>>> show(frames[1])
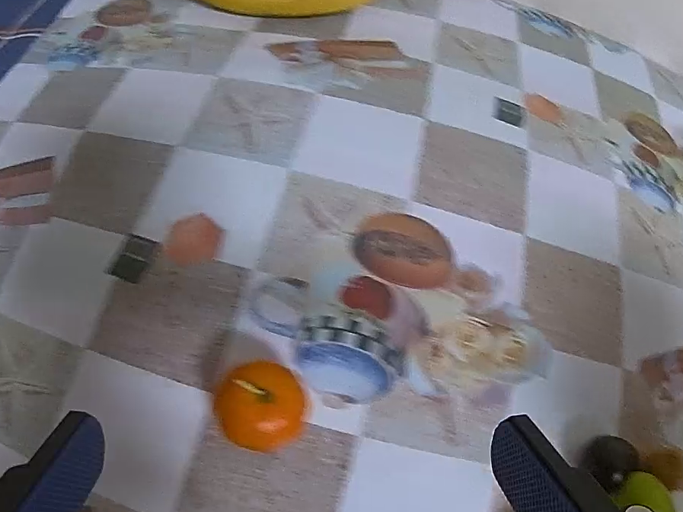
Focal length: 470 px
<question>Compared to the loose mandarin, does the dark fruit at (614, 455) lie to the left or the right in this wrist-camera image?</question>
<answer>right</answer>
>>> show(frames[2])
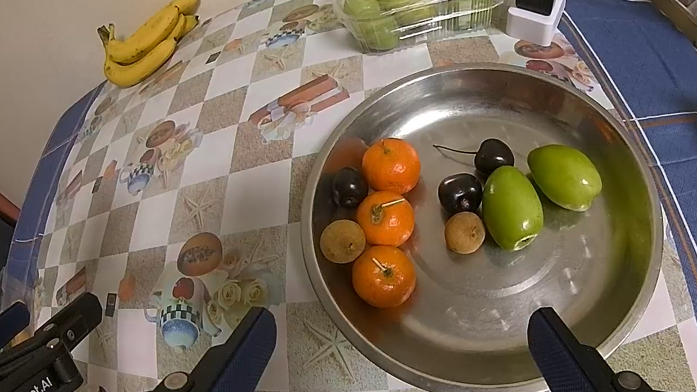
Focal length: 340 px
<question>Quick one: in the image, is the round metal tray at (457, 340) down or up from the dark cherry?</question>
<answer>down</answer>
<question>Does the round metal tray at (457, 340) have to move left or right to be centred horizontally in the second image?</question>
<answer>left</answer>
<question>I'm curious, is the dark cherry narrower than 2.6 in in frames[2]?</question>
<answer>yes</answer>
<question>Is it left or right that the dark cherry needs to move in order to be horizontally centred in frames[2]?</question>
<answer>left</answer>
